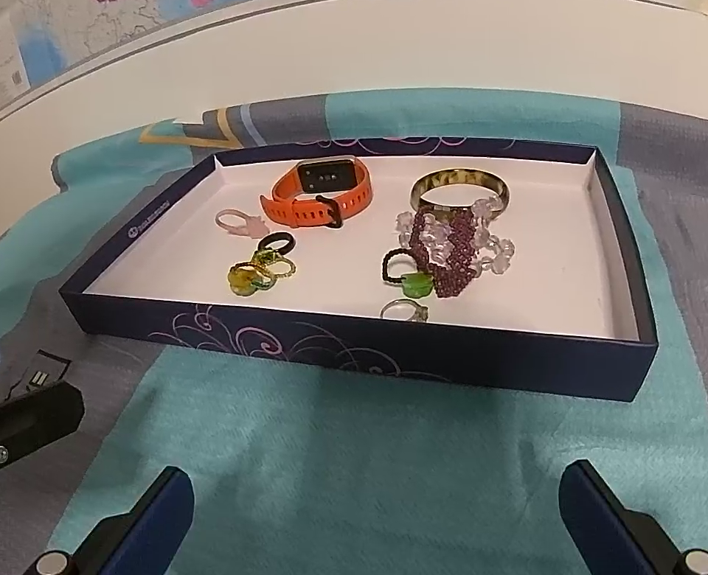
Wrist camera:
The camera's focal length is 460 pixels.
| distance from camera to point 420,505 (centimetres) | 13.2 |
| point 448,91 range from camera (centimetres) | 35.7 |
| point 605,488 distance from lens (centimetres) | 8.2 |
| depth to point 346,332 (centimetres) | 16.8 |
